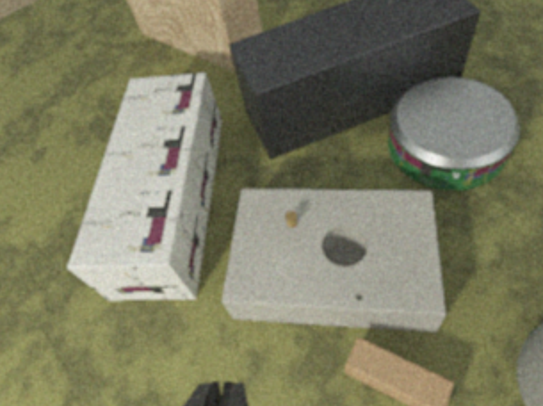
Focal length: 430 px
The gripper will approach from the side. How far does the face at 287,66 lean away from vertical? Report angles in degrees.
90°
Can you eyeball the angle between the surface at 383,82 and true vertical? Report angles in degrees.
0°
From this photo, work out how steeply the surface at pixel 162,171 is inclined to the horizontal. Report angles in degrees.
0°
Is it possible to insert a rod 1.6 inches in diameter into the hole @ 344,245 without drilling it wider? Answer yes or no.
no
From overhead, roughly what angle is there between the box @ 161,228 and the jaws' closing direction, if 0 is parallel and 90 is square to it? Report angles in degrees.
86°
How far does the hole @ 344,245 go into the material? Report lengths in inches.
1.0 inches
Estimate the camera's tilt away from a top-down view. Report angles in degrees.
34°
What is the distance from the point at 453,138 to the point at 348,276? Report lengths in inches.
4.8 inches
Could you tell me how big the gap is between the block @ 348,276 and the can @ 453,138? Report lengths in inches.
0.9 inches
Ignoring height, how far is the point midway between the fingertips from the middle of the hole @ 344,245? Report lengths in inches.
4.3 inches
